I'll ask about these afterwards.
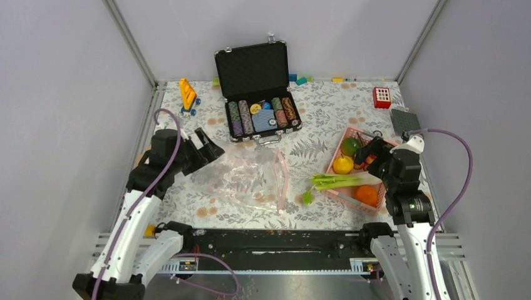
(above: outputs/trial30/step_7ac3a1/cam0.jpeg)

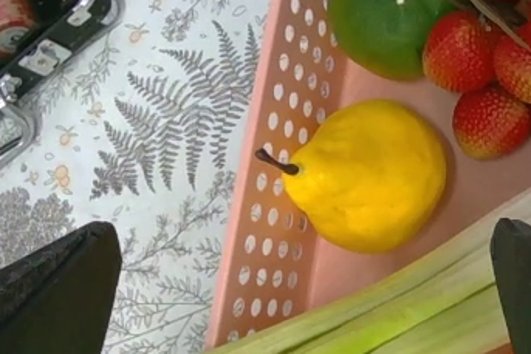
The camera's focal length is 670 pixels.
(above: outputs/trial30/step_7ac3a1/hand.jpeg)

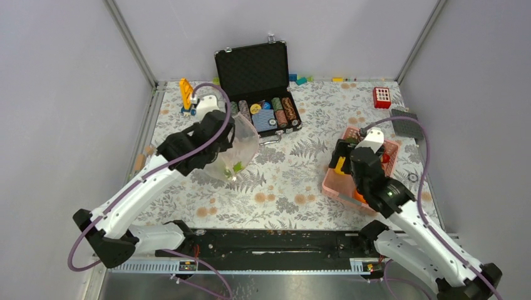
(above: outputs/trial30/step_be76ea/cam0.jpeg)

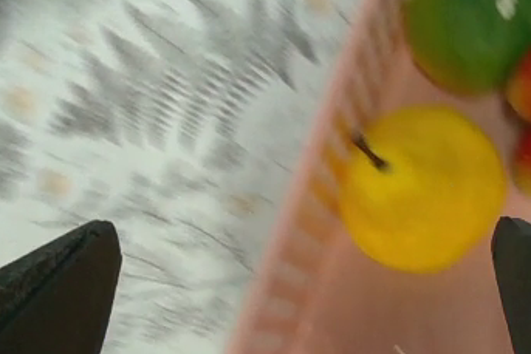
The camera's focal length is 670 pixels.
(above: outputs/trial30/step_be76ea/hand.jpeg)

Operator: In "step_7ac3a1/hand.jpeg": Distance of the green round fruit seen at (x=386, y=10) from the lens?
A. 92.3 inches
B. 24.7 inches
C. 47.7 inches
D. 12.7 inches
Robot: D
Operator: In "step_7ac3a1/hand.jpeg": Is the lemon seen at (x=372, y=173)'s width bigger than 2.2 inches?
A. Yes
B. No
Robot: A
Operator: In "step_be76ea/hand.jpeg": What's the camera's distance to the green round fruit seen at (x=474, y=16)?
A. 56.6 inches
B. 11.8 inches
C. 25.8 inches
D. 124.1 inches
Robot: B
